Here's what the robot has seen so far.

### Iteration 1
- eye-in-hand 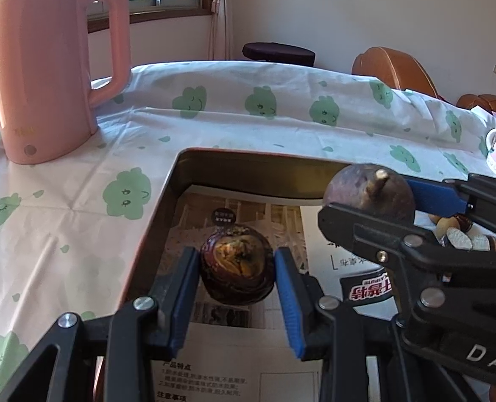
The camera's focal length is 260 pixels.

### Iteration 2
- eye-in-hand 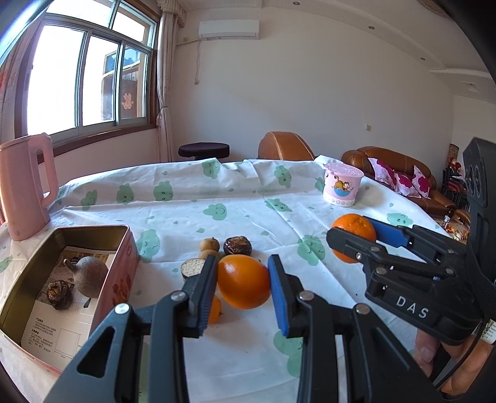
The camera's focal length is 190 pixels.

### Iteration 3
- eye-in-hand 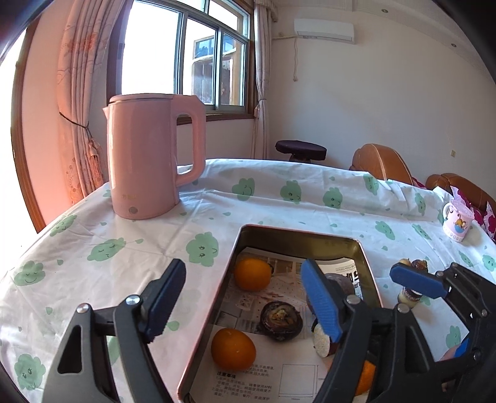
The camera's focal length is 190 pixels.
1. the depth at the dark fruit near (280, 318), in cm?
around 13.9 cm
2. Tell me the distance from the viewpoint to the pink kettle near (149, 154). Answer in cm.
around 27.1 cm
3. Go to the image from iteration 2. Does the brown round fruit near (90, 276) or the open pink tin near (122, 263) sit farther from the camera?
the open pink tin
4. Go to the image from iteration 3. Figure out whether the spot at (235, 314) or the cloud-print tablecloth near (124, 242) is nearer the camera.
the spot at (235, 314)
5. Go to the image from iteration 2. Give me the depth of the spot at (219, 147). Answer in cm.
around 200.3 cm
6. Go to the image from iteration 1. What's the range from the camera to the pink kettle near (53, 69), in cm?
around 19.1 cm
